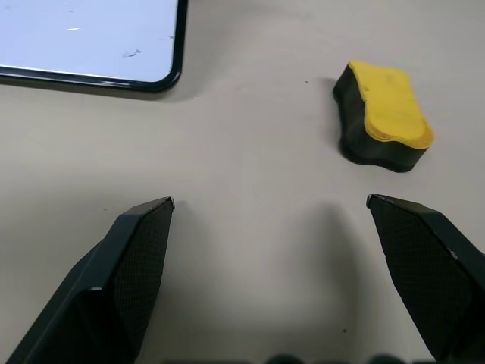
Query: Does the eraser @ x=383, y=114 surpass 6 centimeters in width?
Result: No.
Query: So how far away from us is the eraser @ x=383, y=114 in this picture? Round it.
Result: 13 centimeters.
